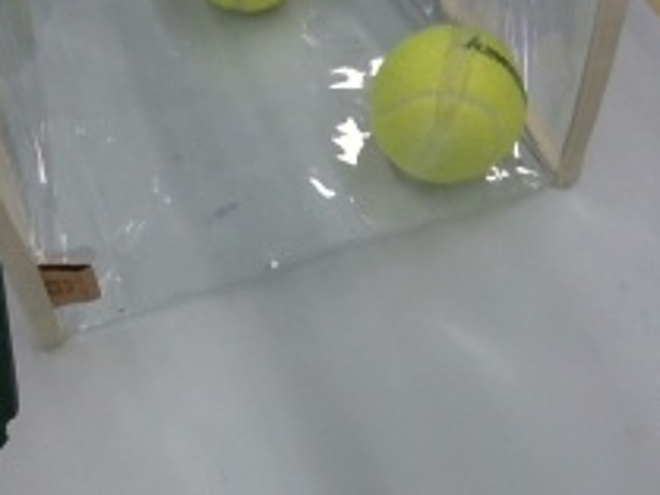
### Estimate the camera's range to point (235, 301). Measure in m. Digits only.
0.288

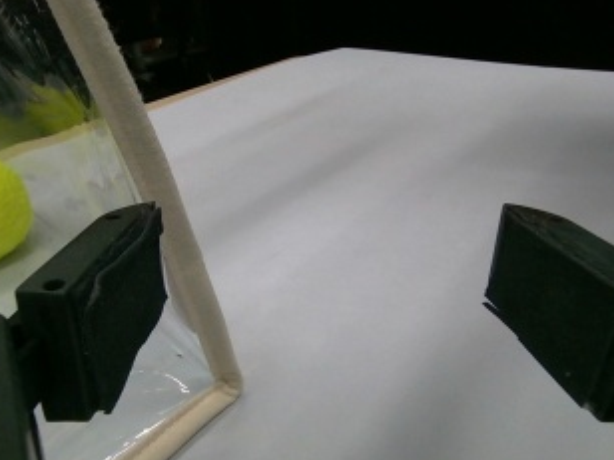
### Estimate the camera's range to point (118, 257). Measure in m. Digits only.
0.079

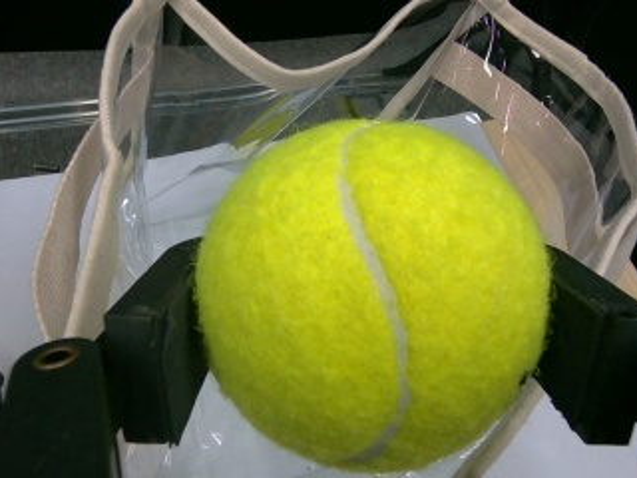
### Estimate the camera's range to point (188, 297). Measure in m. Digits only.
0.078

